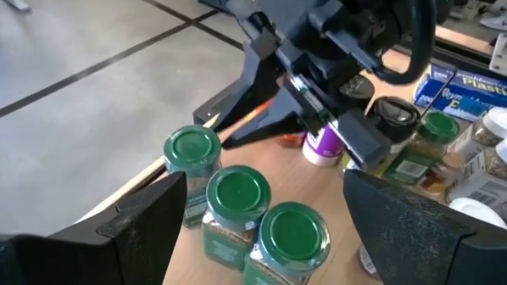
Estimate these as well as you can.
quick one: wrist camera frame, up or down for the fingers to point at the green-capped spice jar at pixel [291, 249]
Down.
I'd like the distance from the camera to the green cap at pixel [440, 128]. Measure in centimeters.
Approximately 30.3 cm.
Identify whether the green-capped spice jar at pixel [291, 249] is left or right of the gripper in the image.
Right.
does the gripper need to shift right to line up with the green cap at pixel [440, 128]
Answer yes or no.
Yes.
